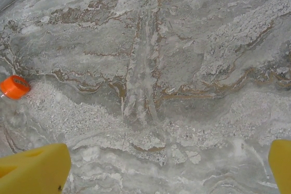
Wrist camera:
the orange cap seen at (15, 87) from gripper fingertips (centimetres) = 27
